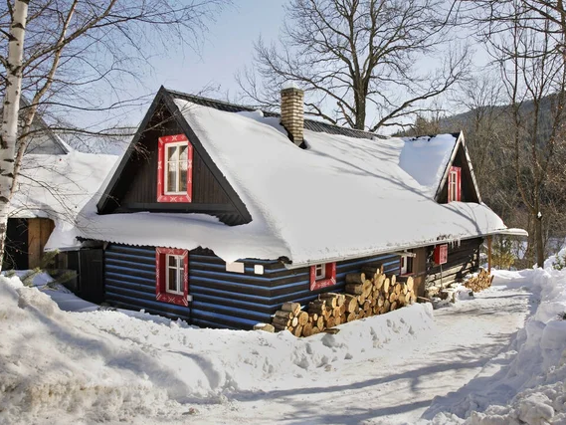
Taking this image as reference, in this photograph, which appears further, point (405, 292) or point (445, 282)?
point (445, 282)

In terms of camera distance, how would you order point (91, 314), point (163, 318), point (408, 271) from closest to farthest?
point (91, 314) → point (163, 318) → point (408, 271)

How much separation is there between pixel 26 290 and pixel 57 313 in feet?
1.78

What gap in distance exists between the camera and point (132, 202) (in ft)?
44.1

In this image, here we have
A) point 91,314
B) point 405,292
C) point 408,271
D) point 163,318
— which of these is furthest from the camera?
point 408,271

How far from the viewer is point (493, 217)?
20485 mm

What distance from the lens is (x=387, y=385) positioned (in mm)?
7772

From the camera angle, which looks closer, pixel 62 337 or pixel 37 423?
pixel 37 423

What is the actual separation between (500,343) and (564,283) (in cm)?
632

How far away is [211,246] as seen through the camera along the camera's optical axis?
391 inches

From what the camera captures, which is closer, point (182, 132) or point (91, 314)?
point (91, 314)

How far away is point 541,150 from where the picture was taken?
28007 mm

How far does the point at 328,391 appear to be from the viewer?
7315 mm

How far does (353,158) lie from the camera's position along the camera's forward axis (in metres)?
16.1

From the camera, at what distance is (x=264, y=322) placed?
9.75 meters

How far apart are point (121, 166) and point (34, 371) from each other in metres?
7.93

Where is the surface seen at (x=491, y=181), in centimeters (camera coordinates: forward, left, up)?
(3731, -1699, 251)

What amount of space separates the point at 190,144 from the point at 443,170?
1112 centimetres

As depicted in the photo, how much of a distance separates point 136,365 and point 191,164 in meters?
6.25

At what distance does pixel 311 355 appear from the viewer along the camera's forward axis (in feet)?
28.5

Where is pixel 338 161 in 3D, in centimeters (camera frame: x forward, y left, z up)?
(1483, -180, 164)

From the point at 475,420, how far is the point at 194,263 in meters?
7.72

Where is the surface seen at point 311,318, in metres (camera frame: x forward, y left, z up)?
(9.93, -0.62, -2.31)
